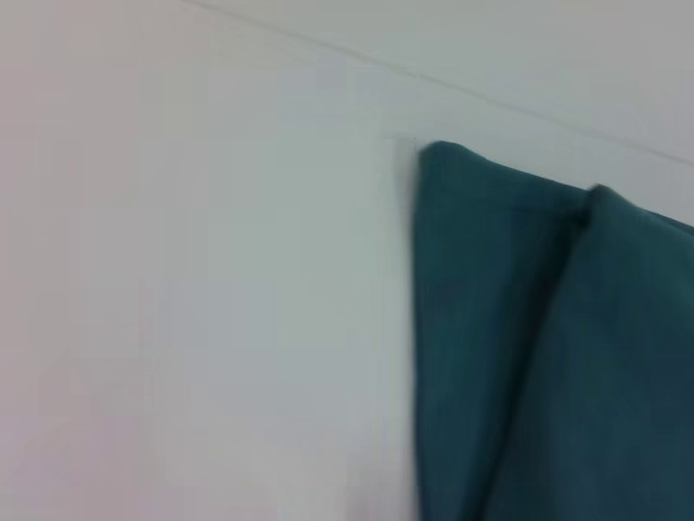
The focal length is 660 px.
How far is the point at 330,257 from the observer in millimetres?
265

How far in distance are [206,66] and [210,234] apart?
83mm

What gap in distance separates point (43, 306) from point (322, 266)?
101 millimetres

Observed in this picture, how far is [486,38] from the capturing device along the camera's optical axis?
0.365 metres

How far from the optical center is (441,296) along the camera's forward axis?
0.897 ft

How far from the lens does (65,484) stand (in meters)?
0.197

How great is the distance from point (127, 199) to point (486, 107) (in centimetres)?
18.7

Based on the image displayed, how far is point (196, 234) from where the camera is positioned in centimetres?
24.9

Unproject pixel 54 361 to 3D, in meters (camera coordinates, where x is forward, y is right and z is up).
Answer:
(0.211, -0.090, -0.031)

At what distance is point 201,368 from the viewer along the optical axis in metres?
0.227

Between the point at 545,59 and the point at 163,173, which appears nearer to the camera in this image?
the point at 163,173

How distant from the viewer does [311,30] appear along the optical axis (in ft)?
1.046

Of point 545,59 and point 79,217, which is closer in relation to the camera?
point 79,217

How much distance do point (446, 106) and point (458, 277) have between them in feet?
0.315

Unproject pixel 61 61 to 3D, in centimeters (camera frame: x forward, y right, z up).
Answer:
(26.2, -10.9, 8.0)

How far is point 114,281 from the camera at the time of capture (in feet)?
0.755

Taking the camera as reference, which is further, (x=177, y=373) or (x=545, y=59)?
(x=545, y=59)

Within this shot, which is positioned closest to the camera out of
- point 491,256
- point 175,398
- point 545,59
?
point 175,398

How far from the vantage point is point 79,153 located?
0.812ft

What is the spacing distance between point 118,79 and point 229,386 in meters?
0.134

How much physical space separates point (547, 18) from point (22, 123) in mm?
297

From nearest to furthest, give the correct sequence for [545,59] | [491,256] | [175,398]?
[175,398], [491,256], [545,59]

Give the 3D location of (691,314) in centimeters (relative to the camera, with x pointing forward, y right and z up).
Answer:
(27.9, 14.7, -2.1)
